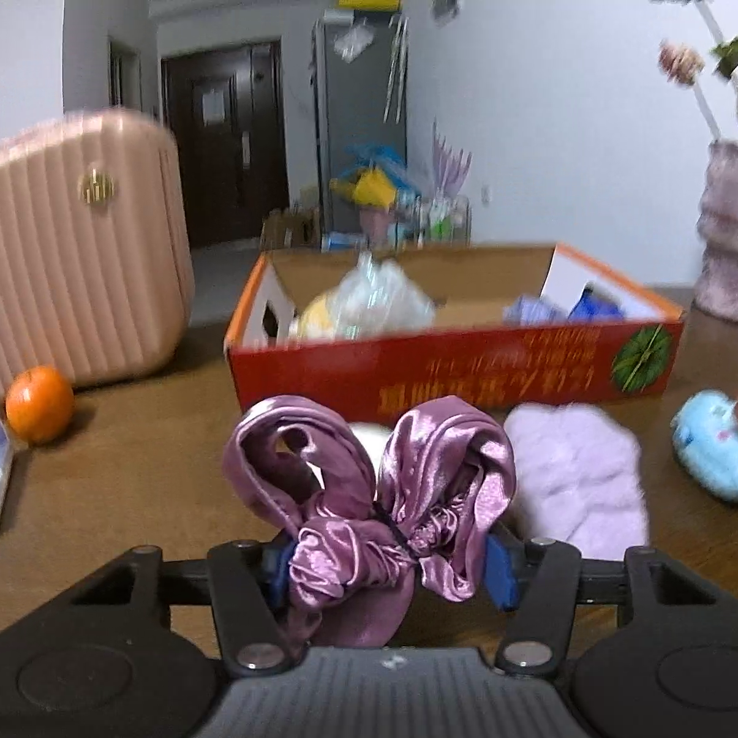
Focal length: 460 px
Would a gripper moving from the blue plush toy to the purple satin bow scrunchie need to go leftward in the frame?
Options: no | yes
yes
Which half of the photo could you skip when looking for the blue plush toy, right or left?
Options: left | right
left
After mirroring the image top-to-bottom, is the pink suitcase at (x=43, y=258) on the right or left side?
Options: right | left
left
